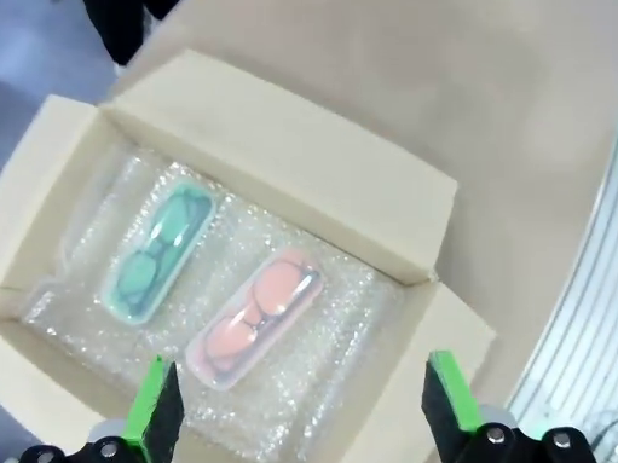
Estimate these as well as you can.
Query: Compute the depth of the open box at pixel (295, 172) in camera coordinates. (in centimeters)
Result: 39.3 centimeters
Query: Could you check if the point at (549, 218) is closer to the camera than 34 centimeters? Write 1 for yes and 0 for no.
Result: 0
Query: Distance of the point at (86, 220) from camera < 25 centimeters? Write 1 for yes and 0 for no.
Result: 0
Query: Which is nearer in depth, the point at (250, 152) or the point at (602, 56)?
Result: The point at (250, 152)
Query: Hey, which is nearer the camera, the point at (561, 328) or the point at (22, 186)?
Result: The point at (22, 186)
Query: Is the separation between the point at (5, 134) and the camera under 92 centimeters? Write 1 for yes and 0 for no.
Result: 0
